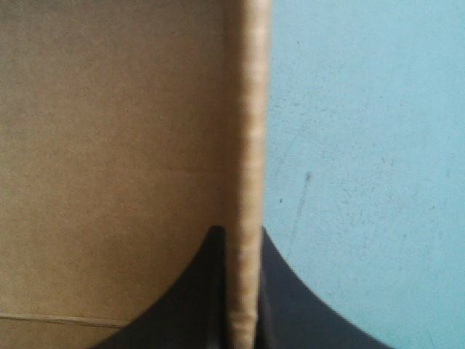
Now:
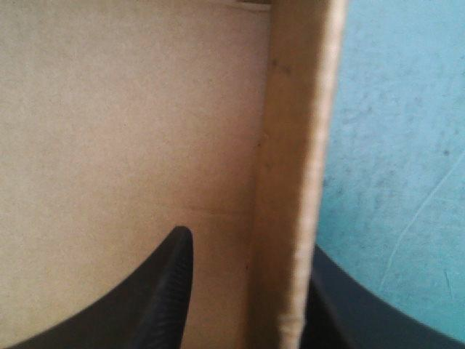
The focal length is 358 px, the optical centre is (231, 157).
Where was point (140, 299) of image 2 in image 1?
on the gripper
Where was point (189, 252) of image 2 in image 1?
on the gripper
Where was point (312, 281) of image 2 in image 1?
on the gripper
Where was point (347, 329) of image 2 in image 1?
on the gripper
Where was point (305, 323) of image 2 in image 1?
on the gripper
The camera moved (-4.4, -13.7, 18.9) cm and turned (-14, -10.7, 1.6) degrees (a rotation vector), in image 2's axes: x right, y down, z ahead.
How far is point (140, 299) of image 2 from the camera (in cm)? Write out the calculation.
In image 1: it moves with the camera, so can't triangulate
Depth by eye ≈ 7.6 cm
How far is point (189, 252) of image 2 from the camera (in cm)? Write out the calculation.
In image 1: it moves with the camera, so can't triangulate
Depth by eye ≈ 11.4 cm
